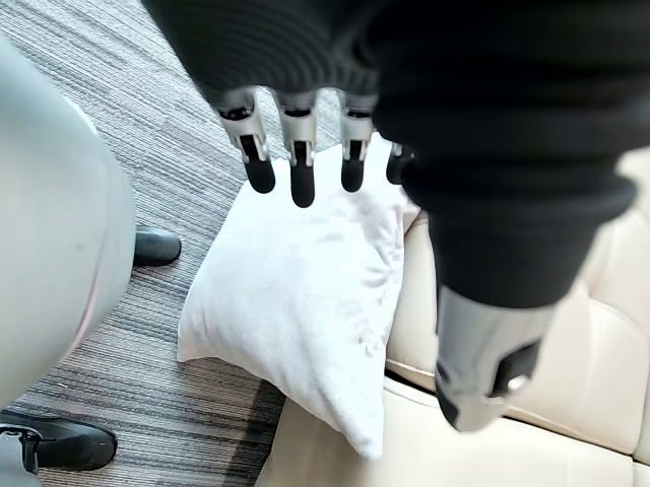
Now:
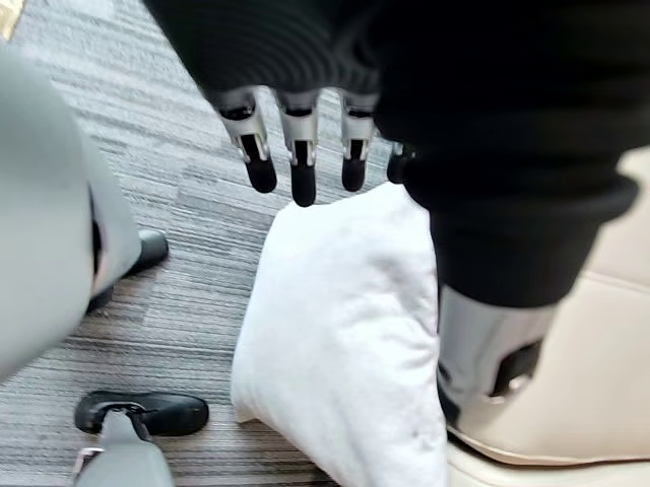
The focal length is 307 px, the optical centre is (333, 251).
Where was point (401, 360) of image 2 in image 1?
[357, 278]
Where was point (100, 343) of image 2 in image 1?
hidden
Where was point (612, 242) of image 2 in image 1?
hidden
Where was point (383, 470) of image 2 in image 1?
[324, 365]
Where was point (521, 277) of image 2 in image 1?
on the gripper
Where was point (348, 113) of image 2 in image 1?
on the gripper
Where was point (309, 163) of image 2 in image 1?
on the gripper
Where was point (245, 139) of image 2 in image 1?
on the gripper
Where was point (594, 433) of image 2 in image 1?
hidden
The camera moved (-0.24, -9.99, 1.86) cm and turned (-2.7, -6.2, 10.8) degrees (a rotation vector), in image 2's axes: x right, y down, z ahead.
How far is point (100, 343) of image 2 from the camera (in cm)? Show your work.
Match in image 1: hidden, so can't triangulate
Depth ≈ 49.7 cm
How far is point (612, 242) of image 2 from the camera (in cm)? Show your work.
Match in image 1: hidden, so can't triangulate
Depth ≈ 33.5 cm
